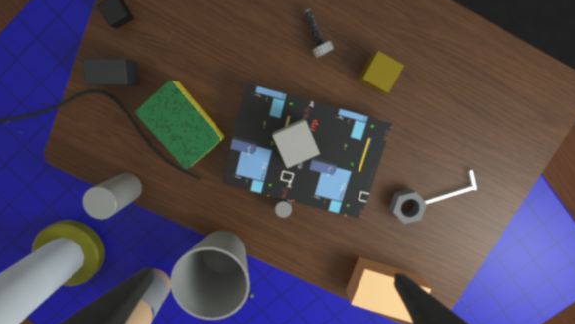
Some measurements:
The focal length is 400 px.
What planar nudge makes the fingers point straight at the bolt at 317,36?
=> 40 millimeters to the right and 128 millimeters up in the tool frame.
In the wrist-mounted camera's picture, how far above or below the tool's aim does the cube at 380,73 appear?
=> You need 87 millimeters up.
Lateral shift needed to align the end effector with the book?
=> Looks like 43 millimeters to the right.
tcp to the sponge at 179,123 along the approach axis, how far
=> Around 332 millimeters to go.
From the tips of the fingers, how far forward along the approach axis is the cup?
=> It's 342 millimeters.
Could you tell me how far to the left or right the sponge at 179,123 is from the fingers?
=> 123 millimeters to the left, approximately.
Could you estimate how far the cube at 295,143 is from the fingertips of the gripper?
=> The cube at 295,143 is 299 millimeters away.
